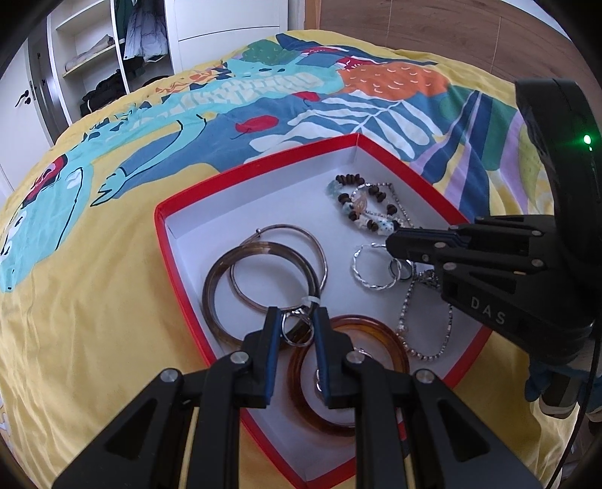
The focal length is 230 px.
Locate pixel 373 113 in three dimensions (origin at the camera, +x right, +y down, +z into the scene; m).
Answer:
(0.124, -0.231, 0.317)

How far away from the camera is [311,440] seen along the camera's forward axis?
0.10m

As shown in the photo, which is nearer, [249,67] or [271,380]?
[271,380]

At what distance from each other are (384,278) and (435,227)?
0.08 m

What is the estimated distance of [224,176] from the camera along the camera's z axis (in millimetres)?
166

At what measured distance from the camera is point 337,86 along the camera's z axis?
0.40m

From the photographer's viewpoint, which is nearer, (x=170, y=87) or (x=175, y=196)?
(x=175, y=196)

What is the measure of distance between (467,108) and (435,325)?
40.0 cm

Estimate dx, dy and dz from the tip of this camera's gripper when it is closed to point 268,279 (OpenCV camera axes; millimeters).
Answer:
(-20, -17, 28)

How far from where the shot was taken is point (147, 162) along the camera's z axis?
9.75 inches

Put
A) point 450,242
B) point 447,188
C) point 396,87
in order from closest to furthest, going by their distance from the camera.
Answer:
point 450,242 → point 447,188 → point 396,87

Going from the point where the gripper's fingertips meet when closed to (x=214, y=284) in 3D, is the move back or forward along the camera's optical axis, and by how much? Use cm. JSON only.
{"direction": "forward", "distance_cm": 2.1}

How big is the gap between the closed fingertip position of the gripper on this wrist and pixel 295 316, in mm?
11

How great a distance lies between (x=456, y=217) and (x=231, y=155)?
0.770 ft

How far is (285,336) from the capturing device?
130 millimetres

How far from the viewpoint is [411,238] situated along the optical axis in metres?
0.14

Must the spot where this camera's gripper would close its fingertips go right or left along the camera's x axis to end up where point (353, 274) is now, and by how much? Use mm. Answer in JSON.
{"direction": "right", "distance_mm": 40}

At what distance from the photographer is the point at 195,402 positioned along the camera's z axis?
0.214 ft

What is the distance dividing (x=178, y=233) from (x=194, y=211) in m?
0.02

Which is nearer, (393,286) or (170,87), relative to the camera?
(393,286)

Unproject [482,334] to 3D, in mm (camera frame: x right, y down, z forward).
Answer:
(122, 54, 109)

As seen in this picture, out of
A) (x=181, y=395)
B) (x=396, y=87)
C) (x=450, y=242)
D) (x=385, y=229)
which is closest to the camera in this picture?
(x=181, y=395)

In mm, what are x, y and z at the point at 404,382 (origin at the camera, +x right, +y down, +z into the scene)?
(38, 47, 68)

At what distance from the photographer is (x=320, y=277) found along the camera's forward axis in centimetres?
16.1

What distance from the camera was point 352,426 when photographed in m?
0.10

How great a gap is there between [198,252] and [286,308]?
82 millimetres
